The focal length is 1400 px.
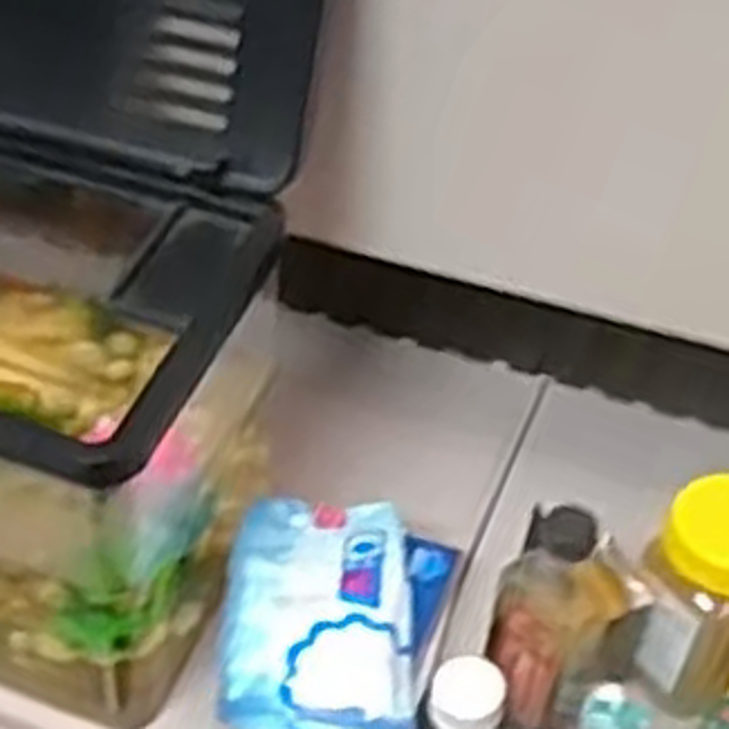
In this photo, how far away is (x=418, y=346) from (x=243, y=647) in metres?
0.299

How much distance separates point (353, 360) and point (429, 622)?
0.792 ft

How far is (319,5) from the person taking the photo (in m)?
0.636

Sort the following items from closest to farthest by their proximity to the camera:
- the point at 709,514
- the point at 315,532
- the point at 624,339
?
the point at 709,514, the point at 315,532, the point at 624,339

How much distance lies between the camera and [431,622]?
0.702m

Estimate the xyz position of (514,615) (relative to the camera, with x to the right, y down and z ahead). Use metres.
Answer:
(0.069, 0.116, 0.647)

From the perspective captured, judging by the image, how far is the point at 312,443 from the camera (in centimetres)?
84.8

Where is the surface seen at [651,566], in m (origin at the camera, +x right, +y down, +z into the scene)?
(0.133, 0.095, 0.665)

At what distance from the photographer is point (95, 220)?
877 millimetres

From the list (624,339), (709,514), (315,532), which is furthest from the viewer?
(624,339)

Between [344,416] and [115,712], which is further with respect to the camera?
[344,416]

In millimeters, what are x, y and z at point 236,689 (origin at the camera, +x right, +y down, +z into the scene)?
(-59, 152, 642)

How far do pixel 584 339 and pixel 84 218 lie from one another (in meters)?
0.315

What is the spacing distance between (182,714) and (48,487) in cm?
14.4

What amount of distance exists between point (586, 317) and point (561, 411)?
0.058 meters

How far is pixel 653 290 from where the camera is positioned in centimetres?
85.2

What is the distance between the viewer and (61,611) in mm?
700

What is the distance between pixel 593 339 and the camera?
0.863m

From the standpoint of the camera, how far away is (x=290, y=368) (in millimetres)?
880

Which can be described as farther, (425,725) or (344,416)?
(344,416)

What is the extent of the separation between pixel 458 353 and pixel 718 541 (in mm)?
279

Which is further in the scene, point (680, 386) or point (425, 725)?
point (680, 386)

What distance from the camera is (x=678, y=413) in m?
0.867
